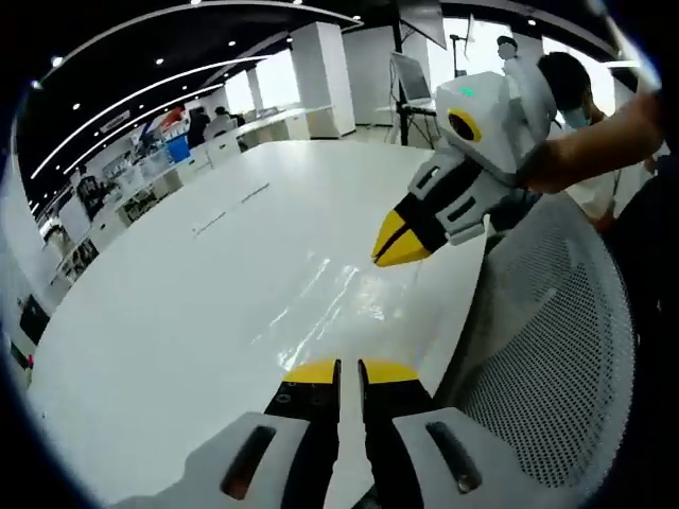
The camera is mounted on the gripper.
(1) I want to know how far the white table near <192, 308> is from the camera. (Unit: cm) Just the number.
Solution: 29.5
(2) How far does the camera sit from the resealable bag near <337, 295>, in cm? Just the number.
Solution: 29.3
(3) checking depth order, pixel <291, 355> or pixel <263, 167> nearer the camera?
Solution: pixel <291, 355>
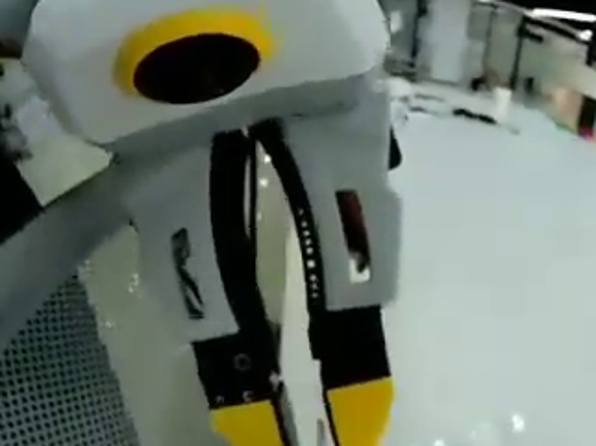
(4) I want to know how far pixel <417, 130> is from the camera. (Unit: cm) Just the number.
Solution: 83.2
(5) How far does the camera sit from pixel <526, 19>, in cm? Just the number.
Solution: 387.1
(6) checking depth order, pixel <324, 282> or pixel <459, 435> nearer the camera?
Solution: pixel <324, 282>
